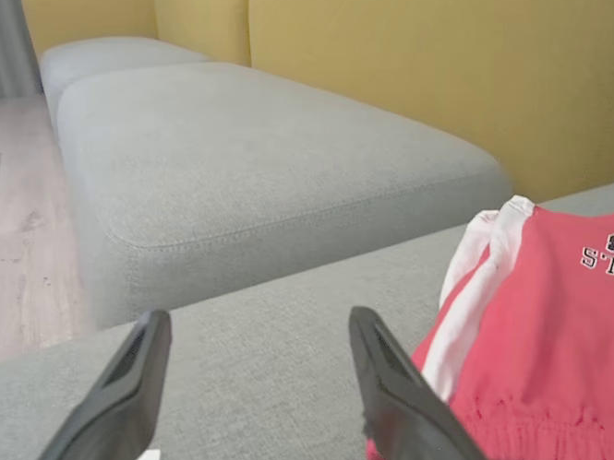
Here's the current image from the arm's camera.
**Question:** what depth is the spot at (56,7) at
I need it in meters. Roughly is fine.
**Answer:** approx. 2.31 m

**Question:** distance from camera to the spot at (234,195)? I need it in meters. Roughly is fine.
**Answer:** approx. 0.50 m

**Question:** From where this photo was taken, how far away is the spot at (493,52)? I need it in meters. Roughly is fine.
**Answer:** approx. 0.71 m

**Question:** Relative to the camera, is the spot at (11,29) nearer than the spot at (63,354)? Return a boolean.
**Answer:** false

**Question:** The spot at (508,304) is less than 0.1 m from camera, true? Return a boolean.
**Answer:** false

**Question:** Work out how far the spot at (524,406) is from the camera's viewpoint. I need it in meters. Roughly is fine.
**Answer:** approx. 0.15 m

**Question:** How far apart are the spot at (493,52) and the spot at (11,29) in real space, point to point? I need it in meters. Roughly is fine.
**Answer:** approx. 3.09 m

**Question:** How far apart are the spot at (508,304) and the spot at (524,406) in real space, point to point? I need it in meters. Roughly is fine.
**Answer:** approx. 0.07 m

